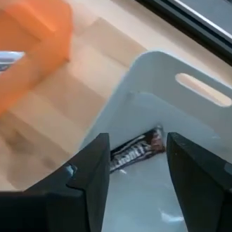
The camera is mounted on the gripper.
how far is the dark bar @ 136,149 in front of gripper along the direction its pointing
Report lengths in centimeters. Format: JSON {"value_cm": 11.1}
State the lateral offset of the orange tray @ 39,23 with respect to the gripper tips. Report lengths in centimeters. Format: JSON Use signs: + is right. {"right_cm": -11.7}
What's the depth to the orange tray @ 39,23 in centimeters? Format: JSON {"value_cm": 29.0}
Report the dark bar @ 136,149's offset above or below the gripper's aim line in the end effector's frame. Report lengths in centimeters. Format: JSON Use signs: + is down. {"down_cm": 7.1}
